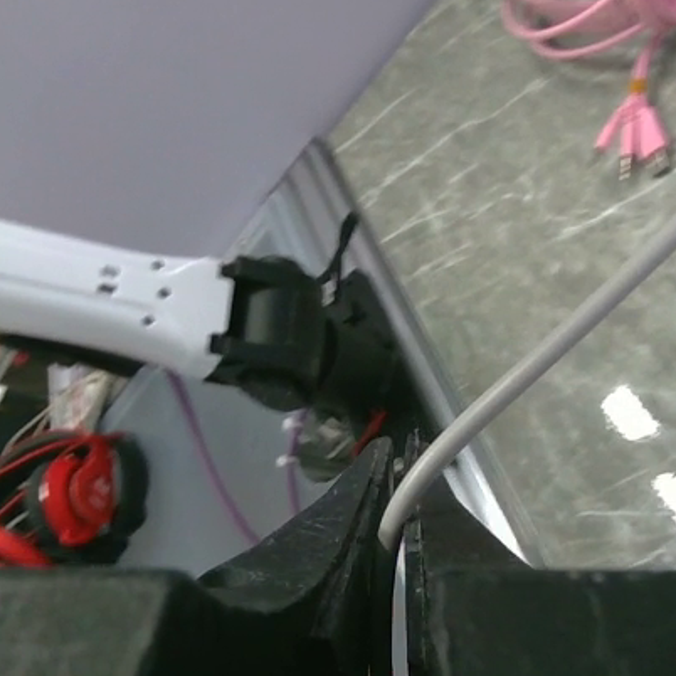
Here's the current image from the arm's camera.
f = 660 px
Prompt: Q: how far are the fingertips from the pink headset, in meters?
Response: 0.345 m.

